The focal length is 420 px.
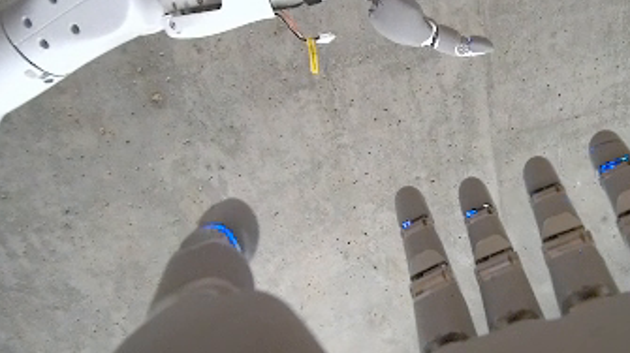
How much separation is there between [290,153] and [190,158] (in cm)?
19.0

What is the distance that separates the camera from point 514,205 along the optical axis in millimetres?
1012

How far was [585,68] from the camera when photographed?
0.93 meters

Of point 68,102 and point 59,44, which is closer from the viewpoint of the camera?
point 59,44

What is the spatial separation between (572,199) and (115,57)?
108.2cm

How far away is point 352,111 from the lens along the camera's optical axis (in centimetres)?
92.2

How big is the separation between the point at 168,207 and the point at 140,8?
22.76 inches

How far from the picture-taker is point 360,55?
2.933 feet

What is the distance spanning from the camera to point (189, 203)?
95.0 cm

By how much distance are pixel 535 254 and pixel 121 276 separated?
3.283 feet

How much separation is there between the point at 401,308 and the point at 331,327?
184 mm

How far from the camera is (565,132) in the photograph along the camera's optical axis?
971 mm

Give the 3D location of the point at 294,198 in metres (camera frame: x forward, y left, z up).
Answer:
(0.961, 0.036, -0.046)

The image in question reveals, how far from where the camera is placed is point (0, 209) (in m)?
0.94

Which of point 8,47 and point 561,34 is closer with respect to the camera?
point 8,47

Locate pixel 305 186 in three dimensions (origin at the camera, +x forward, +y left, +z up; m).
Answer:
(0.956, 0.012, -0.023)

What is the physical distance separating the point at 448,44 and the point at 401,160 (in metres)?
0.56

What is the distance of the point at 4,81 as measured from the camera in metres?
0.44

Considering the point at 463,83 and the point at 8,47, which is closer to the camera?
the point at 8,47

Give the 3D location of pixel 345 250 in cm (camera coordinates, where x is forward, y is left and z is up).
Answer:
(100.2, -7.7, -16.4)

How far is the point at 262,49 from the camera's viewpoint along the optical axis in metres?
0.88
